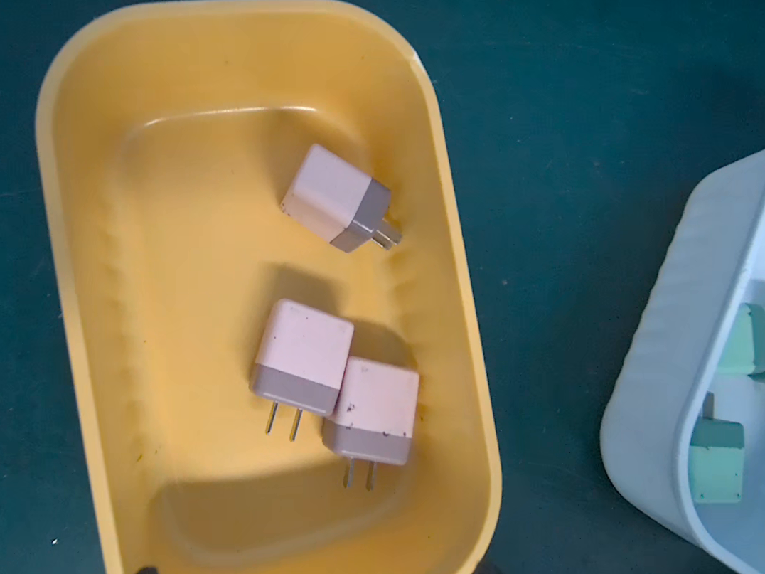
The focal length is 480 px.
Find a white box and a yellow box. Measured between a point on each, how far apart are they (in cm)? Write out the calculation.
White box: at (662, 356), depth: about 26.4 cm
Yellow box: at (86, 209), depth: about 19.9 cm
Difference in the image plane: about 29.5 cm
Depth difference = 26.4 - 19.9 = 6.5 cm
Total distance = sqrt(difference in the image plane^2 + depth difference^2) = sqrt(29.5^2 + 6.5^2) = 30.2 cm
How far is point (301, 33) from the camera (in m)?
0.213
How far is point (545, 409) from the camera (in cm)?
28.4
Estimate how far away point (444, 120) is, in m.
0.279
